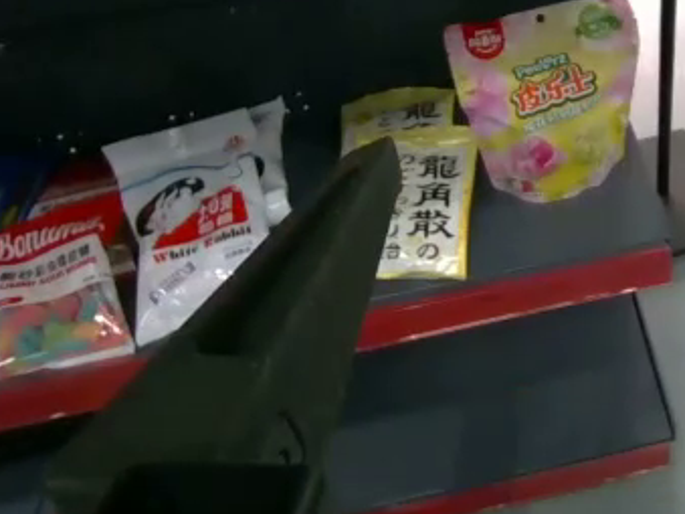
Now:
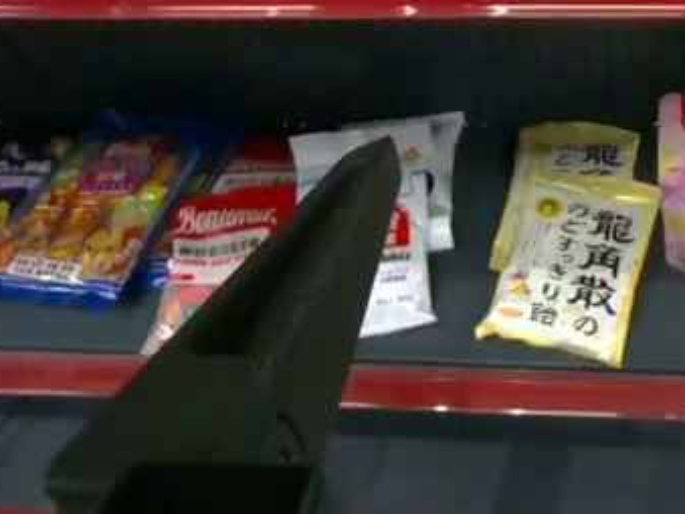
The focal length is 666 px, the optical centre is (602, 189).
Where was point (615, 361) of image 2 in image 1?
[460, 274]
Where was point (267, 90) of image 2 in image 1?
[70, 113]
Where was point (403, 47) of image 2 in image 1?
[205, 44]
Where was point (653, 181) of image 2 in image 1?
[472, 124]
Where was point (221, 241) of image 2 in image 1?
[46, 258]
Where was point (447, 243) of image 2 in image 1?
[286, 214]
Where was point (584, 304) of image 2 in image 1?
[424, 234]
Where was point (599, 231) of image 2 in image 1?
[427, 173]
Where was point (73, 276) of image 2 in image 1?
out of view
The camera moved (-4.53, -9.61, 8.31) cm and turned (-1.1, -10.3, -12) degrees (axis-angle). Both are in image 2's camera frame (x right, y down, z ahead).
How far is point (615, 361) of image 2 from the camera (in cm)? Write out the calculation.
In image 1: (460, 274)
Lens distortion: small
Corrected for the turn = (460, 274) rotated by (1.1, 10.3, 12) degrees = (568, 241)
Shift in y = 241 - 361 = -120 px
Pixels from centre = 241 - 189 = 52 px
Depth = (focal length × move down - pixels from centre × move ahead) / shift = (666 × (-9.61) - 52 × 8.31) / (-120) = (-6400.26 - 432.12) / (-120) = -6832.38 / (-120) = 56.9 cm
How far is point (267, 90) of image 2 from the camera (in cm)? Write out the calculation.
In image 1: (70, 113)
Lens distortion: small
Corrected for the turn = (70, 113) rotated by (1.1, 10.3, 12) degrees = (266, 23)
Shift in y = 23 - 90 = -67 px
Pixels from centre = 23 - 189 = -166 px
Depth = (focal length × move down - pixels from centre × move ahead) / shift = (666 × (-9.61) - (-166) × 8.31) / (-67) = (-6400.26 - (-1379.46)) / (-67) = -5020.8 / (-67) = 74.9 cm
